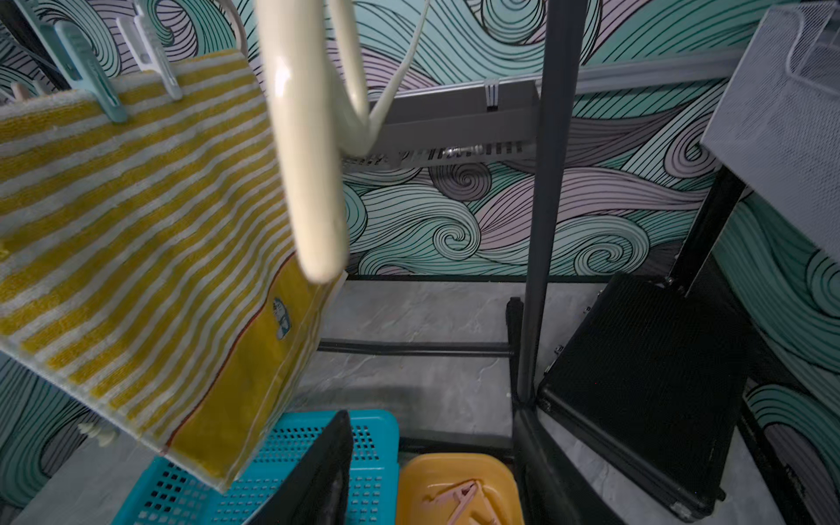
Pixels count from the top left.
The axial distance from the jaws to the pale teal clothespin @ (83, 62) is 171 millimeters.
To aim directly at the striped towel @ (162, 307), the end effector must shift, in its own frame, down.
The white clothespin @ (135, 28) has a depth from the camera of 244 millimeters.
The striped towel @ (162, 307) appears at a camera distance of 241 millimeters.
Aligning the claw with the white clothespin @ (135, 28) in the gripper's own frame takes 245 millimeters left and 139 millimeters up.
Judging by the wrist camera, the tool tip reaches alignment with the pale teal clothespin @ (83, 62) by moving up.
